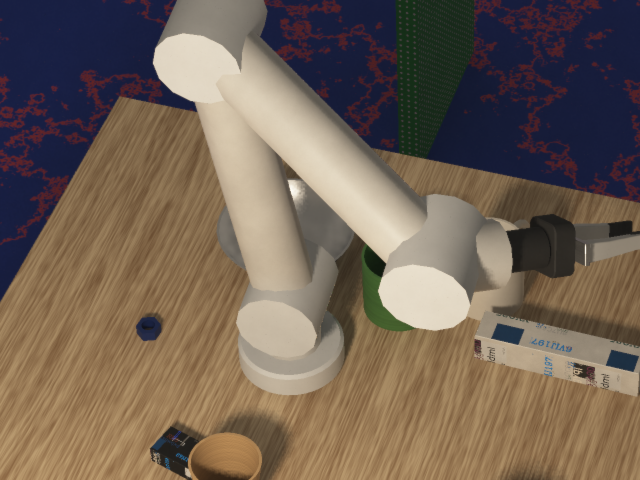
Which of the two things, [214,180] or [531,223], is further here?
[214,180]

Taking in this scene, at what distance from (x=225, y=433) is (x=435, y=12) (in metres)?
1.719

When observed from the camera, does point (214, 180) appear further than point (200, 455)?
Yes

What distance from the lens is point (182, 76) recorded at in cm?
252.7

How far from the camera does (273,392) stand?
9.315 feet

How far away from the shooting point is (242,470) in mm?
2728

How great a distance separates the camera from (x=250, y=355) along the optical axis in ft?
9.321

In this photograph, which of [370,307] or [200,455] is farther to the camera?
[370,307]

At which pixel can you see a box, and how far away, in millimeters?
(559,353), 2817 millimeters

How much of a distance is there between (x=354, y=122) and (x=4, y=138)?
0.648 meters

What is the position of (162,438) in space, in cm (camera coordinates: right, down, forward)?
(-17.8, 22.5, 277.5)

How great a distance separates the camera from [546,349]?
2.822 m

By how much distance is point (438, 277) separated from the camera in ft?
7.985

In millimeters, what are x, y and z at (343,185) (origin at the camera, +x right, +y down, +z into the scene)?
(24, -55, 2481)

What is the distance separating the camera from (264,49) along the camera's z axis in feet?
8.267

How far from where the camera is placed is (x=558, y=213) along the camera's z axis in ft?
9.948

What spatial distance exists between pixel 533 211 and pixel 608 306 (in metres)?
0.181

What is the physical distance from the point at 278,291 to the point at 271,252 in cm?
6.0
